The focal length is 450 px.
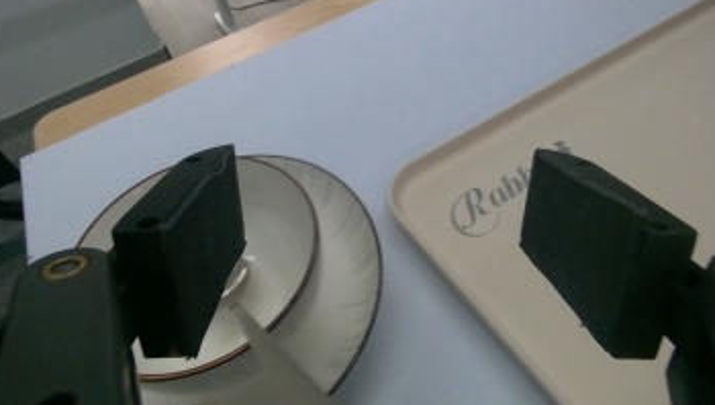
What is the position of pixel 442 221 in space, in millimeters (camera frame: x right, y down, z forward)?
(52, 12, 276)

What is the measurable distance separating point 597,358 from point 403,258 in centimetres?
11.0

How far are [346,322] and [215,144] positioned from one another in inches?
7.87

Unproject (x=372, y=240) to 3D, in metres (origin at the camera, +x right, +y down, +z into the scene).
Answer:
(0.008, 0.020, 0.238)

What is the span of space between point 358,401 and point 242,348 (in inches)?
3.11

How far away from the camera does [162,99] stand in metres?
0.410

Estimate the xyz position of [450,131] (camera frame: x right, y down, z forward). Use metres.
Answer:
(0.069, -0.053, 0.330)

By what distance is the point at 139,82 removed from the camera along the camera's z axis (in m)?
0.475

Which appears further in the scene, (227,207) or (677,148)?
(677,148)

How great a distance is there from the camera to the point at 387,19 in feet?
1.466

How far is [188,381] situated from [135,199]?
0.105 metres

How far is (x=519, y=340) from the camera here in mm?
224

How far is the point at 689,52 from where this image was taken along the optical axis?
0.344 meters

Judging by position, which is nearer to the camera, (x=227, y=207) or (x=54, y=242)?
(x=227, y=207)

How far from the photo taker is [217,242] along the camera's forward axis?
94 millimetres

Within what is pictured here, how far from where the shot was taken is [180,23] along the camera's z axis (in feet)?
6.511

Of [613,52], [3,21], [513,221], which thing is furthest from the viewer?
[3,21]

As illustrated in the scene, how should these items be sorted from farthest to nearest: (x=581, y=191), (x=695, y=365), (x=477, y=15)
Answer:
1. (x=477, y=15)
2. (x=581, y=191)
3. (x=695, y=365)

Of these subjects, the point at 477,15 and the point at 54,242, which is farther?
the point at 477,15

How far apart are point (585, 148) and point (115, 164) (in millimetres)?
356

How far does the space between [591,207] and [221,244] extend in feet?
0.249

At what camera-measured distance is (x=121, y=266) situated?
74 millimetres

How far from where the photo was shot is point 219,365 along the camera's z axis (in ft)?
0.541
